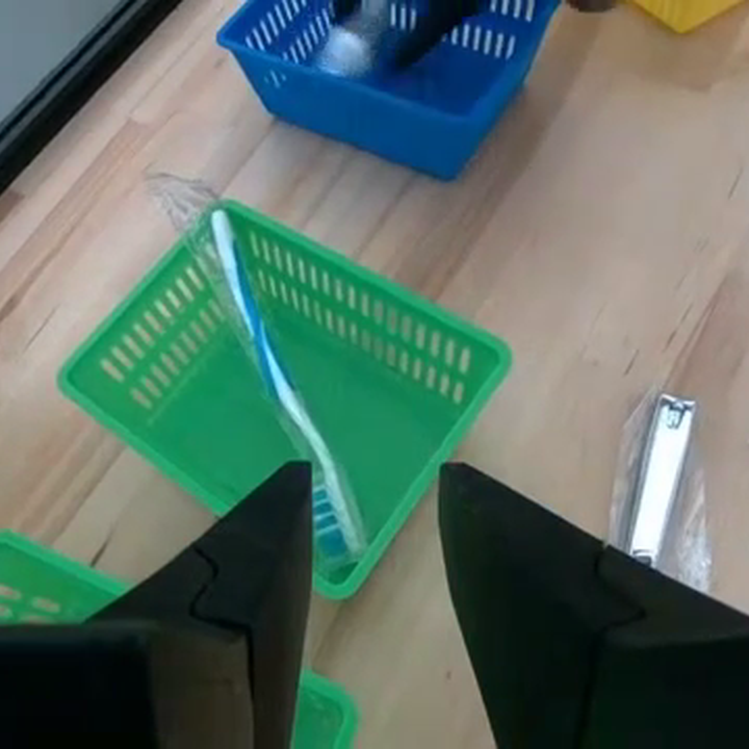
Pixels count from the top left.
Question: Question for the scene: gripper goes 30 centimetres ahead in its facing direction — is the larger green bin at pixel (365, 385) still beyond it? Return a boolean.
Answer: False

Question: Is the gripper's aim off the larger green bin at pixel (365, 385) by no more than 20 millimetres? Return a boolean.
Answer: False

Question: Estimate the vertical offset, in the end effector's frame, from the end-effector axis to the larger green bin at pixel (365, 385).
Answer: Down: 5.4 centimetres

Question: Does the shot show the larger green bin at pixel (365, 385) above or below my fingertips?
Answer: Above

